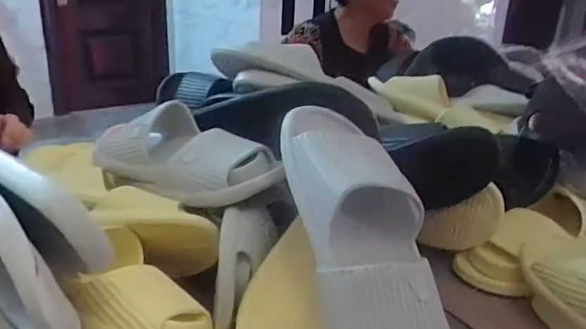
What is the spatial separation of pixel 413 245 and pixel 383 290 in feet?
0.250

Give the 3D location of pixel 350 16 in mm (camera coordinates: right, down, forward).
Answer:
(169, -438, 1440)

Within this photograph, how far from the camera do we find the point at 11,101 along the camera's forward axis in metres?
1.015

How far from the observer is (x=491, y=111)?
100.1cm

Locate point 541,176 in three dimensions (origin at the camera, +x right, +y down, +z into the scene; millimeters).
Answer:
(344, 16, 674)

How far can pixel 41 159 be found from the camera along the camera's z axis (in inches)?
28.77

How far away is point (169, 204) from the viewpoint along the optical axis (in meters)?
0.528

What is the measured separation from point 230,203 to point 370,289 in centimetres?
19.2

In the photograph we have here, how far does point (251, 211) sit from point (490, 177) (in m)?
0.292

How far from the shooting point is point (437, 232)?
24.57 inches

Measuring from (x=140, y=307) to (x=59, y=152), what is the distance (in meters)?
0.437

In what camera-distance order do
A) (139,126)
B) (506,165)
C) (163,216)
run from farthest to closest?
(506,165) > (139,126) > (163,216)

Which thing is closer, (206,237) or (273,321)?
(273,321)

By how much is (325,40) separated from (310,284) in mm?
1254

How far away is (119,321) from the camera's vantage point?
0.403 meters

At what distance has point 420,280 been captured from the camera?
42.4 cm

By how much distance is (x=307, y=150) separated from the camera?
0.465 m

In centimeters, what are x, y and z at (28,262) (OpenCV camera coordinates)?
(-17.2, 6.4, 31.8)

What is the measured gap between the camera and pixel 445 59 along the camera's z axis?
3.395 feet

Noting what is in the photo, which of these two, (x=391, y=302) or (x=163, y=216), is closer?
(x=391, y=302)

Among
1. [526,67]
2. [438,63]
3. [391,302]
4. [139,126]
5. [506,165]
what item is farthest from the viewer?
[526,67]

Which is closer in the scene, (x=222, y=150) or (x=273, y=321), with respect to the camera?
(x=273, y=321)

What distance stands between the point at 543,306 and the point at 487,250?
103 mm
